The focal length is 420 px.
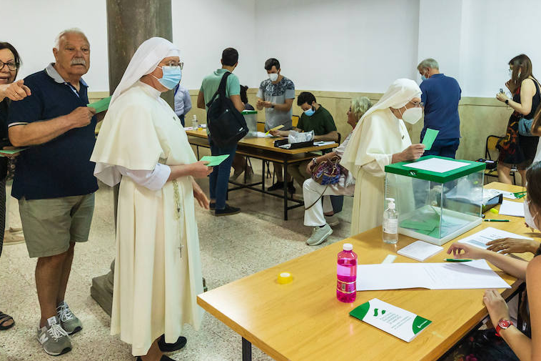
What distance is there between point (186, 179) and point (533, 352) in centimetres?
170

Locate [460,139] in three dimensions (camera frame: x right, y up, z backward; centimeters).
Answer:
(263, 58, -548)

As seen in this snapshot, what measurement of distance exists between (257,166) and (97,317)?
4.73 meters

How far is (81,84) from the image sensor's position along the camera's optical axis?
8.56 ft

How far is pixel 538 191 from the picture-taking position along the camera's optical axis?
1.29 m

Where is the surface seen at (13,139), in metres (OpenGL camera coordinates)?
(-1.28, 0.22, -2.25)

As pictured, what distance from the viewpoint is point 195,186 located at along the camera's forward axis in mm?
2428

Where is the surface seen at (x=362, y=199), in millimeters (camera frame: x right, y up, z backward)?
(623, -117, -2760)

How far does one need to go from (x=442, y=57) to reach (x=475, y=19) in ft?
2.17

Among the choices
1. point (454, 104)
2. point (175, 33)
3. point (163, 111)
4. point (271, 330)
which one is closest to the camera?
point (271, 330)

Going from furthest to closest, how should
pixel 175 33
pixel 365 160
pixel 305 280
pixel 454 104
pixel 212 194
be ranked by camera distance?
pixel 175 33 > pixel 212 194 > pixel 454 104 > pixel 365 160 > pixel 305 280

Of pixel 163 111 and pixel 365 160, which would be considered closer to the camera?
pixel 163 111

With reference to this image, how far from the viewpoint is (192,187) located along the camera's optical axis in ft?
7.77

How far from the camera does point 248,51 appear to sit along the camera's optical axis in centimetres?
866

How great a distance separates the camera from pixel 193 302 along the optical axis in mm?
2404

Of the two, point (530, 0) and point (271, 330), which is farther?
point (530, 0)

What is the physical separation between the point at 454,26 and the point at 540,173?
4.73 metres

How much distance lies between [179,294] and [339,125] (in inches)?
217

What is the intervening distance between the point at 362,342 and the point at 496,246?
900 mm

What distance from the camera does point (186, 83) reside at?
308 inches

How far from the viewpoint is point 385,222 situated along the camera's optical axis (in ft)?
6.90

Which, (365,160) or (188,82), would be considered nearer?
(365,160)

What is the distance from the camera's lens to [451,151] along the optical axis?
182 inches
